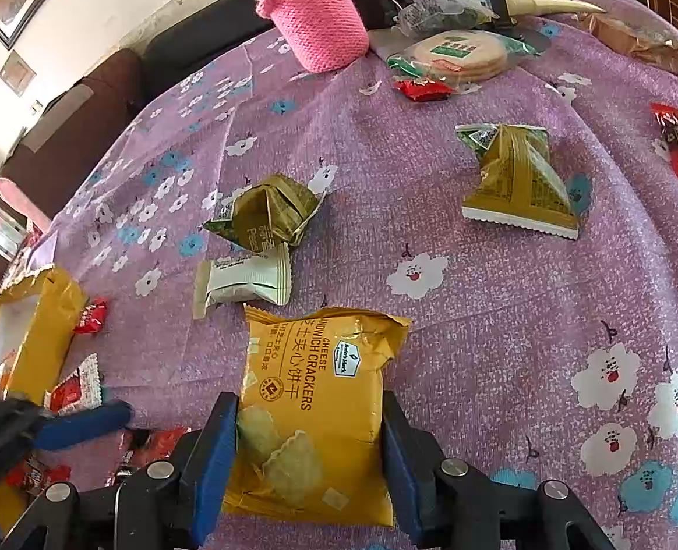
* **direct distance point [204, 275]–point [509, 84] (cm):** 23
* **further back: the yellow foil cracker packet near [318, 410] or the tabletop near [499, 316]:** tabletop
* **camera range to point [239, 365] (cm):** 16
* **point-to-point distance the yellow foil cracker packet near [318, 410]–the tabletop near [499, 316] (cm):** 8
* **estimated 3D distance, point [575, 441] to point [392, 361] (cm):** 8
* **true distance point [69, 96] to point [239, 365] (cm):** 164
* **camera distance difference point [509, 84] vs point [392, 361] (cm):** 7
